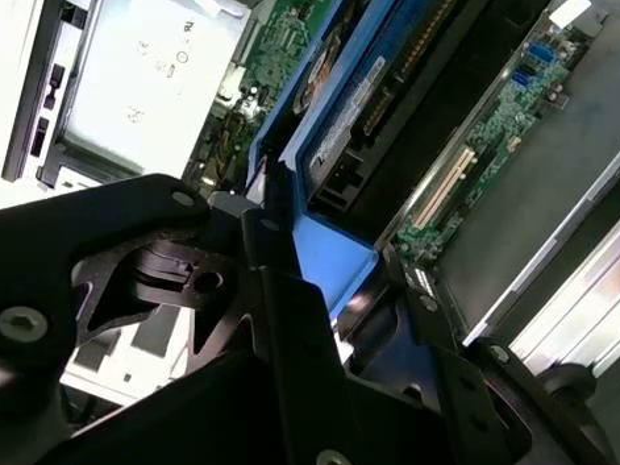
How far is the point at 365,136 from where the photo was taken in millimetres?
131

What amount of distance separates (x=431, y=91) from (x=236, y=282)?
0.212 feet

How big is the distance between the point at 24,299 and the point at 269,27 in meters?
0.399

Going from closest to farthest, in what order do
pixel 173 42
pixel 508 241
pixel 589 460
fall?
pixel 589 460
pixel 173 42
pixel 508 241

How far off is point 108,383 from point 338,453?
62.4 cm

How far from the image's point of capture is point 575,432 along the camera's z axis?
104 millimetres

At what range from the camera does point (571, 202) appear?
1.149 ft

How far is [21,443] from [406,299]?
0.281 feet

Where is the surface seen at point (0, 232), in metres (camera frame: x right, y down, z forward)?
(-0.046, 0.000, 0.075)

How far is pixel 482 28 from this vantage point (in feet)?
0.391

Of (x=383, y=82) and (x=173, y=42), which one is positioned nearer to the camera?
(x=383, y=82)

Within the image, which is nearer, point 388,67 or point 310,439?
point 310,439

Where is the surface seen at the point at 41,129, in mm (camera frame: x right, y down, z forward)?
(-161, -62, 306)

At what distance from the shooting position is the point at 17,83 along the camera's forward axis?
291mm

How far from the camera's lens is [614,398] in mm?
1720

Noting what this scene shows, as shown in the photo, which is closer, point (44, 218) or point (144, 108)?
point (44, 218)

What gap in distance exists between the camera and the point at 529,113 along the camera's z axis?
18.07 inches

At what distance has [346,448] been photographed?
0.068 metres

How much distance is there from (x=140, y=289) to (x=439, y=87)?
0.082 metres

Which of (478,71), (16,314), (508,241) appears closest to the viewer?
(16,314)

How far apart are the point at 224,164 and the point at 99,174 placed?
157mm

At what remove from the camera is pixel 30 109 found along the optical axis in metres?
0.299

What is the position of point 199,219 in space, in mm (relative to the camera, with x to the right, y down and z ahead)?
(-22, -3, 105)
